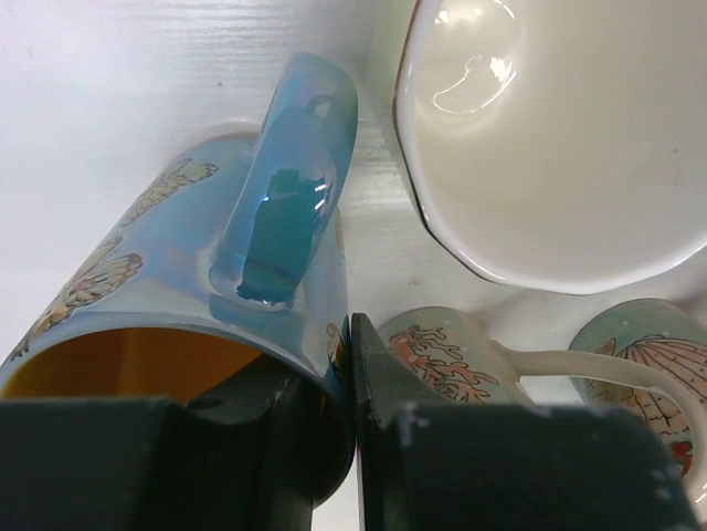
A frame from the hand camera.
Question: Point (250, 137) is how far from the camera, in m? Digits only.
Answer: 0.18

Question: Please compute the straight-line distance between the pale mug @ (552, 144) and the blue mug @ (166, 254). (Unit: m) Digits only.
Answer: 0.13

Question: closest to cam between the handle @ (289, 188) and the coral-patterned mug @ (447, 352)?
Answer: handle

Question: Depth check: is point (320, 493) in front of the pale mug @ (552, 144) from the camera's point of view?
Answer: Yep

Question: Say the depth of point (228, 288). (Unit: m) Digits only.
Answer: 0.09

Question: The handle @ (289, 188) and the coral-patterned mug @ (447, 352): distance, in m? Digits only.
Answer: 0.13

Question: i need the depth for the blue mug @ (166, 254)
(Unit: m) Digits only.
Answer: 0.10

